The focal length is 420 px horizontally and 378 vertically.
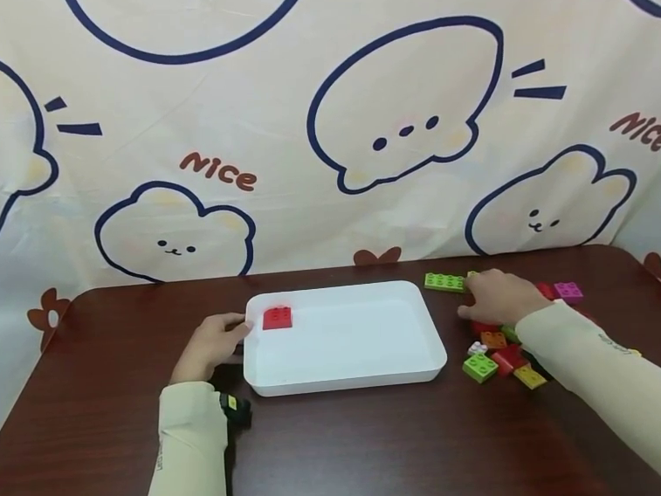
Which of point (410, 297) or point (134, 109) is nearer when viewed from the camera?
point (134, 109)

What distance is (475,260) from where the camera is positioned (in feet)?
2.561

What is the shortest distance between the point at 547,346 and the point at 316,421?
28.5 centimetres

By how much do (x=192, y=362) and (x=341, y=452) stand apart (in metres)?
0.210

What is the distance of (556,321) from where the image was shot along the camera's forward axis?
46.6 cm

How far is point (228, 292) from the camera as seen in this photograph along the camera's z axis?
0.701m

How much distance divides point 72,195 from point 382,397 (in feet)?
1.777

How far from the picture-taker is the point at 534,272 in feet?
2.453

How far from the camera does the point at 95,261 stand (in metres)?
0.669

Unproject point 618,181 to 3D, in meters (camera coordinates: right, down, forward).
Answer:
(0.446, -0.113, 0.686)

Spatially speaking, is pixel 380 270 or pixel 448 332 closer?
pixel 448 332

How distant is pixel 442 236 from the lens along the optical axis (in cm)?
72.8

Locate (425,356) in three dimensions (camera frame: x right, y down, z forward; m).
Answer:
(0.125, 0.160, 0.548)

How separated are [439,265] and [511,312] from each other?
10.18 inches

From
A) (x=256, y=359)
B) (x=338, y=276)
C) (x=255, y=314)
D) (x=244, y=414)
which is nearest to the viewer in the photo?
(x=244, y=414)

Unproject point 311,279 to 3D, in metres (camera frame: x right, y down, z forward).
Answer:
(-0.035, 0.063, 0.741)

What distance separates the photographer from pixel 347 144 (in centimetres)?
58.7

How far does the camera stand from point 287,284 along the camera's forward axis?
2.368 ft

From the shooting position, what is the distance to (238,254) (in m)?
0.702

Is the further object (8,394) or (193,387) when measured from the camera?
(8,394)

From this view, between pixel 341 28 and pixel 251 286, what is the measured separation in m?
0.440

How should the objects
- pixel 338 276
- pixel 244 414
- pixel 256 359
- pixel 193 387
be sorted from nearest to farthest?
pixel 193 387, pixel 244 414, pixel 256 359, pixel 338 276

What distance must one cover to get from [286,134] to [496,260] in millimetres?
469
